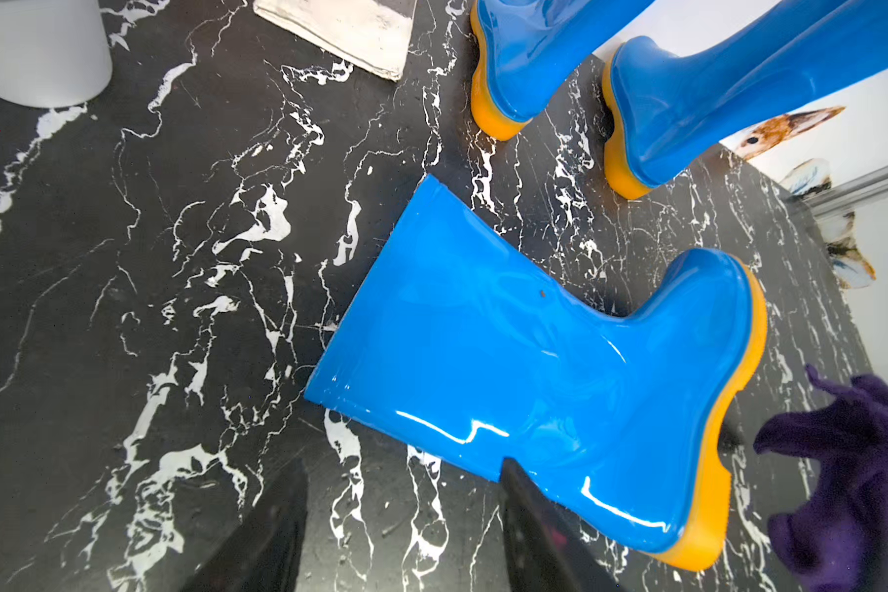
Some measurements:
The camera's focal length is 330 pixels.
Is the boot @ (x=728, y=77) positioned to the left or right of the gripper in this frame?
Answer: The side of the gripper that the boot @ (x=728, y=77) is on is the right.
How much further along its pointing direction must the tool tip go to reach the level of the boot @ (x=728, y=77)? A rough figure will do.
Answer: The approach-axis offset between the TCP and the boot @ (x=728, y=77) is 28 centimetres.
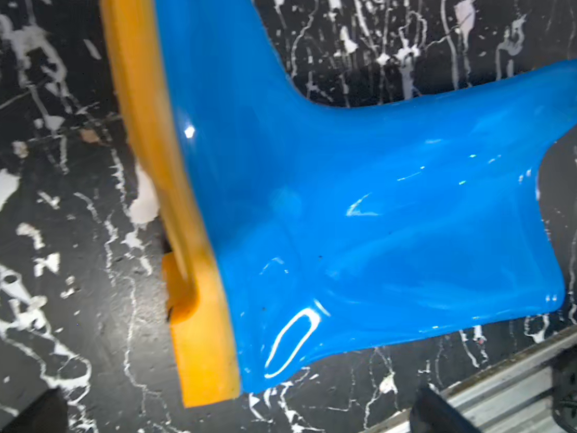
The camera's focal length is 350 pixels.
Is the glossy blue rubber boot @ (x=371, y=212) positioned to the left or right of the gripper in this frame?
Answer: The side of the gripper that the glossy blue rubber boot @ (x=371, y=212) is on is the right.
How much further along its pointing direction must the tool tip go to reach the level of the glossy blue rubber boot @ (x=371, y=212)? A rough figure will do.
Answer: The approach-axis offset between the TCP and the glossy blue rubber boot @ (x=371, y=212) is 13 centimetres.
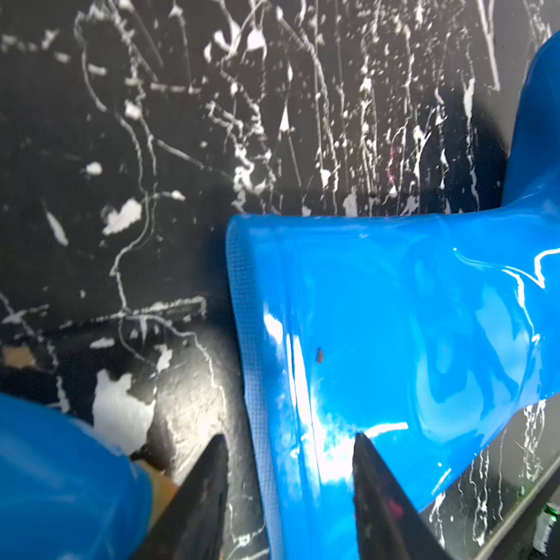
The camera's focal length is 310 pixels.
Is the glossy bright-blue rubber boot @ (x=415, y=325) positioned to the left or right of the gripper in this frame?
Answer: The side of the gripper that the glossy bright-blue rubber boot @ (x=415, y=325) is on is the right.
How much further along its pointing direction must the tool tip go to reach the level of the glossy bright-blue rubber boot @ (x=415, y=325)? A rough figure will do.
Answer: The approach-axis offset between the TCP and the glossy bright-blue rubber boot @ (x=415, y=325) is 6 centimetres.
